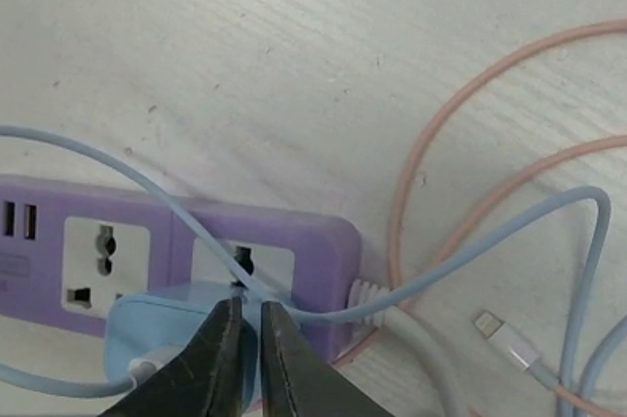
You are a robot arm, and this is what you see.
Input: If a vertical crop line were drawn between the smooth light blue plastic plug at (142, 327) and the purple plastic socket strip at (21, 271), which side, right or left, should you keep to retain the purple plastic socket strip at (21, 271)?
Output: left
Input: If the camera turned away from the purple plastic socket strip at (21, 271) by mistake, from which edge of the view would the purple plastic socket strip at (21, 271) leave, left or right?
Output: left
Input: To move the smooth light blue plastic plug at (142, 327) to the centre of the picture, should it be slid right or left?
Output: right
